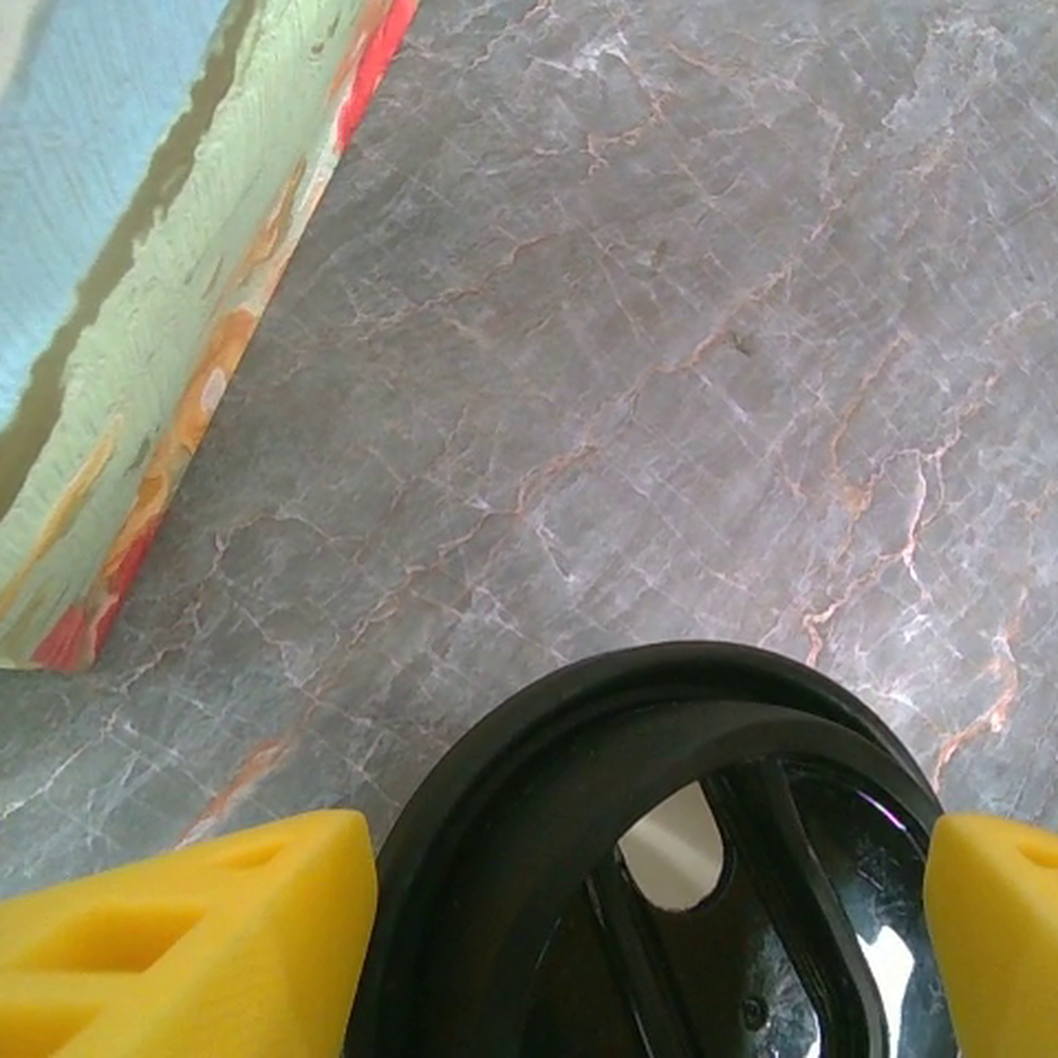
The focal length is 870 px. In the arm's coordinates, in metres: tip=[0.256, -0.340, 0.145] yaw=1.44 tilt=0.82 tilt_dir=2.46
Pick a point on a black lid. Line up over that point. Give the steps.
Black lid: at (585, 761)
Going straight down, the gripper lands at: (626, 845)
Gap right in the picture ≈ -0.003 m
Gap up in the picture ≈ 0.009 m
Picture right, in the arm's axes = (cos(yaw), sin(yaw)) = (cos(1.44), sin(1.44)) = (0.130, 0.991)
Picture up, in the arm's axes = (-sin(yaw), cos(yaw)) = (-0.991, 0.130)
Move = gap right × picture right + gap up × picture up = -0.003 × (0.130, 0.991) + 0.009 × (-0.991, 0.130) = (-0.009, -0.002) m
Goal = tip + move = (0.256, -0.340) + (-0.009, -0.002) = (0.247, -0.342) m
Length of the move = √((-0.009)² + (-0.002)²) = 0.009 m
Lined up before moving (within 0.02 m)? 0.009 < 0.02, so yes
